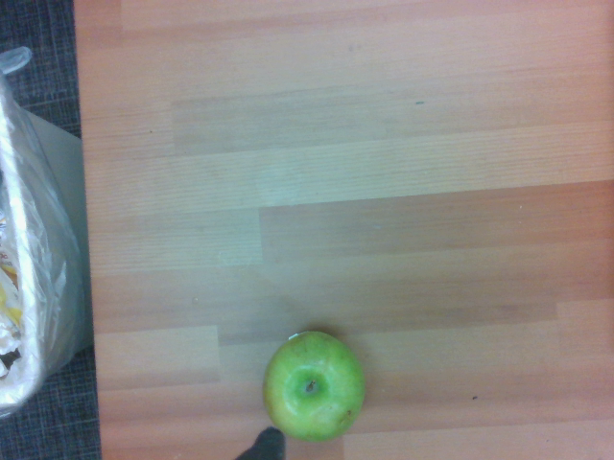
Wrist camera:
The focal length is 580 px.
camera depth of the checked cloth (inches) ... No checked cloth in view
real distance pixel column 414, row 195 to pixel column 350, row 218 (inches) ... 2.0
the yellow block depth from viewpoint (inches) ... Yellow block not visible
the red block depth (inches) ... Red block not found
